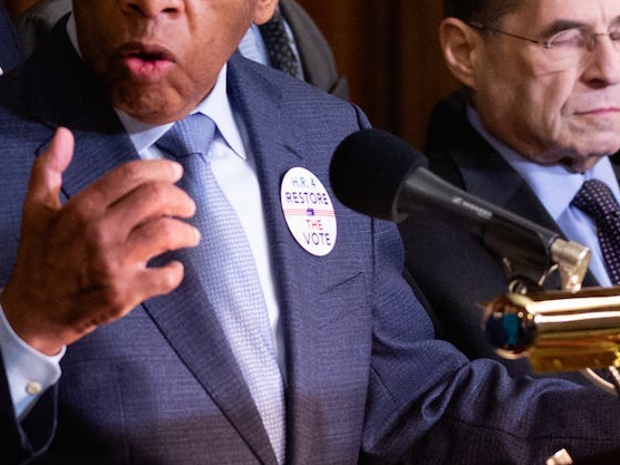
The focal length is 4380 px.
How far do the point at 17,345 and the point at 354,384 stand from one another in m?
0.91

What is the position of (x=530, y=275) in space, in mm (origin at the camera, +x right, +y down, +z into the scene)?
(181, 36, 3623)

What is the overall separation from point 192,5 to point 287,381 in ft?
1.54

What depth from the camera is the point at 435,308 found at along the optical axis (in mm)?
5736

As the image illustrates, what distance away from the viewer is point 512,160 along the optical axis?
6.19m

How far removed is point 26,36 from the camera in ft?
23.0

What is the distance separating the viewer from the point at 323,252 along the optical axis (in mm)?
4970

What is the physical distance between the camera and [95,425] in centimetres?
456

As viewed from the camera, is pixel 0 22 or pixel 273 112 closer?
pixel 273 112

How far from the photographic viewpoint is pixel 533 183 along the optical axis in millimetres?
6137

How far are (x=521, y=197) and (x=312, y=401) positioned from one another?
1.35 meters

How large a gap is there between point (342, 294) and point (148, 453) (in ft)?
1.60

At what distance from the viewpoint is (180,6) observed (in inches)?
194

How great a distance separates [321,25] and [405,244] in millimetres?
5204

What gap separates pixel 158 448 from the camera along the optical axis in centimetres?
458

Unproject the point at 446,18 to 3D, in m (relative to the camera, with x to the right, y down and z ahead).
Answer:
(0.20, -0.31, 6.41)

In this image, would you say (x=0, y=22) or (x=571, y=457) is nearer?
(x=571, y=457)

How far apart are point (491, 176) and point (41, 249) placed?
2.19 m

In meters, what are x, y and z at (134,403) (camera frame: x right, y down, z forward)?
(-0.18, 0.18, 4.58)

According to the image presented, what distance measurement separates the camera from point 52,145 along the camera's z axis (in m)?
4.18
